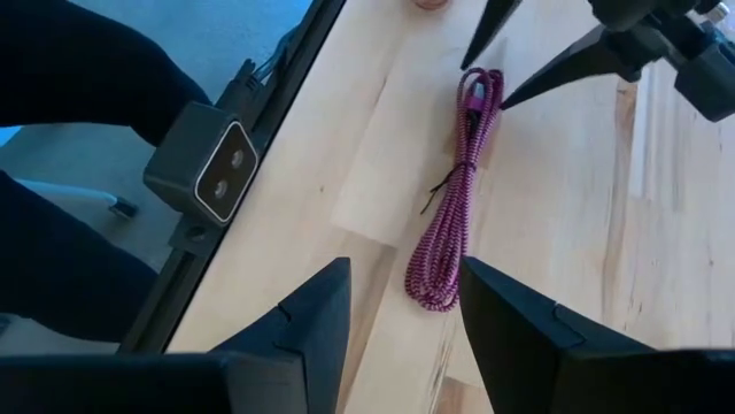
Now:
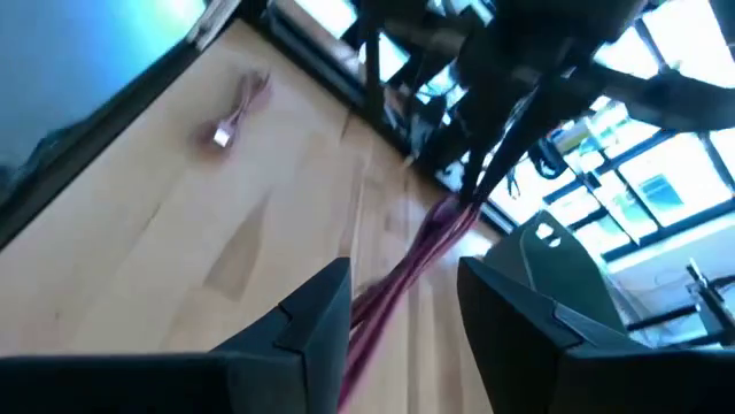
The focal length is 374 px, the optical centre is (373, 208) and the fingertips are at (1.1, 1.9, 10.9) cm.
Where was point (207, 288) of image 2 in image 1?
[445, 156]
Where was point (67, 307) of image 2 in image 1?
[328, 182]
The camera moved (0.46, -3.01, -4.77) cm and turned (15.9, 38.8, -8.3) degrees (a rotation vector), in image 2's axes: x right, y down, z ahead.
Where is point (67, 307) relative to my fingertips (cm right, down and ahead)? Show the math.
In image 1: (328, 182)
Lens distortion: small
With the camera's turn undone = (328, 182) rotated by (-15.9, -38.8, 8.3) degrees = (-18, 269)
Disparity in x = -18 - 67 = -85 px
Pixels from centre = -18 - 373 = -391 px
Depth = (focal length · move right - pixels from centre · move ahead) / disparity = (374 · 0.46 - (-391) · (-4.77)) / (-85) = (172.04 - 1865.07) / (-85) = -1693.03 / (-85) = 19.9 cm
Right of the camera ≈ -16.6 cm
Down from the camera ≈ 5.4 cm
Offset = (right, down, depth) - fingertips = (-16.6, 5.4, 19.9) - (1.1, 1.9, 10.9) = (-17.7, 3.5, 9.0) cm
Between the fingers? no
